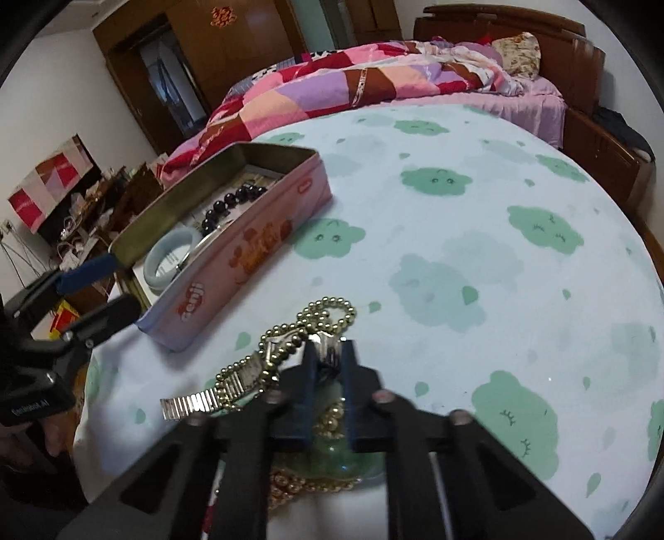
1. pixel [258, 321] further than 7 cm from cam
Yep
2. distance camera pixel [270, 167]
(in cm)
26 cm
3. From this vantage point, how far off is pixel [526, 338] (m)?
0.11 m
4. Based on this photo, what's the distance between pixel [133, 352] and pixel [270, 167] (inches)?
9 in
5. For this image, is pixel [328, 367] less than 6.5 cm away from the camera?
Nope
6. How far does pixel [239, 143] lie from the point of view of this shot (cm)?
26 cm
